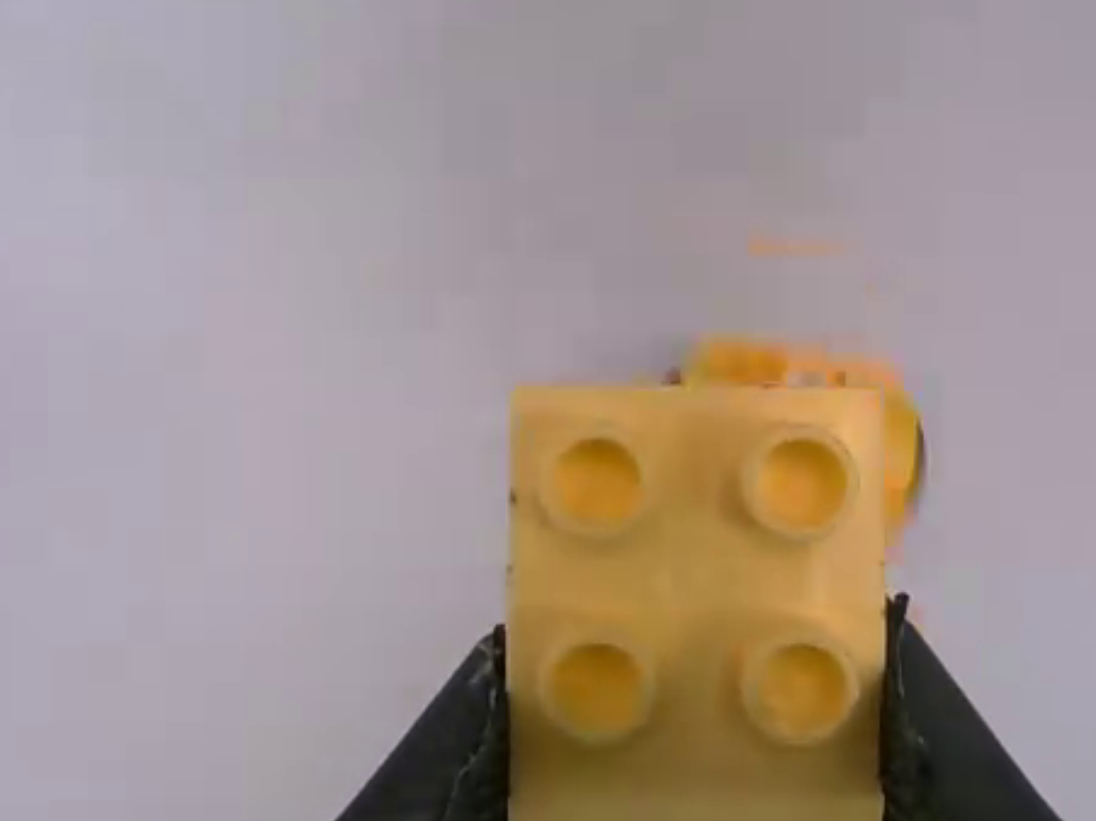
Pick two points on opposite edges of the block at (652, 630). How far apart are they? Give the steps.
Real size: about 3.3 cm
Edges: (509, 630), (883, 630)
Size in the image = 883 - 509 = 374 px
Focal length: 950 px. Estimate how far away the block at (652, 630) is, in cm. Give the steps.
Depth = focal length * real size / size in the image = 950 * 3.3 / 374 = 8.4 cm
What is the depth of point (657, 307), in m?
0.25
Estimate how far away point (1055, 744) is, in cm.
23.1
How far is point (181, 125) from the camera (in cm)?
25.7
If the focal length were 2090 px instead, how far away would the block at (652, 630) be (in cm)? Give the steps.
Depth = focal length * real size / size in the image = 2090 * 3.3 / 374 = 18.4 cm
